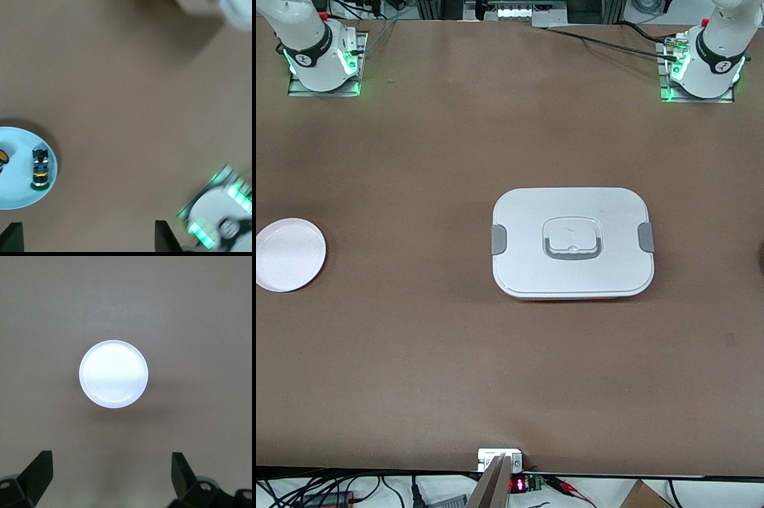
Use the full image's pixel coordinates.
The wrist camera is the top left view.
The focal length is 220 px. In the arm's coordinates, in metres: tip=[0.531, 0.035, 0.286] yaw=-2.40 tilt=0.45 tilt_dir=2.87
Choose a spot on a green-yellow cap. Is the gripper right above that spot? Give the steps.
Green-yellow cap: pixel (40, 168)
Going straight down, the gripper lands at: (59, 107)
Offset right in the image ≈ -0.049 m
Offset up in the image ≈ -0.104 m
Image right, in the arm's axes = (cos(yaw), sin(yaw)) = (cos(-2.40), sin(-2.40)) = (-0.737, -0.675)
Image up, in the arm's axes = (-sin(yaw), cos(yaw)) = (0.675, -0.737)
Move = offset right * image right + offset up * image up = -0.049 * (-0.737, -0.675) + (-0.104) * (0.675, -0.737) = (-0.034, 0.110) m
Goal = tip + move = (0.531, 0.035) + (-0.034, 0.110) = (0.497, 0.145) m
Length of the move = sqrt((-0.034)^2 + 0.110^2) = 0.115 m
Lined up (within 0.02 m)? 0.115 >= 0.02, so no
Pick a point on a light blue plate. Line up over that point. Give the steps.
Light blue plate: pixel (10, 196)
Going straight down, the gripper lands at: (59, 107)
Offset right in the image ≈ -0.122 m
Offset up in the image ≈ -0.182 m
Image right, in the arm's axes = (cos(yaw), sin(yaw)) = (cos(-2.40), sin(-2.40)) = (-0.737, -0.675)
Image up, in the arm's axes = (-sin(yaw), cos(yaw)) = (0.675, -0.737)
Move = offset right * image right + offset up * image up = -0.122 * (-0.737, -0.675) + (-0.182) * (0.675, -0.737) = (-0.033, 0.216) m
Goal = tip + move = (0.531, 0.035) + (-0.033, 0.216) = (0.498, 0.251) m
Length of the move = sqrt((-0.033)^2 + 0.216^2) = 0.219 m
Lined up before moving (within 0.02 m)? 0.219 >= 0.02, so no
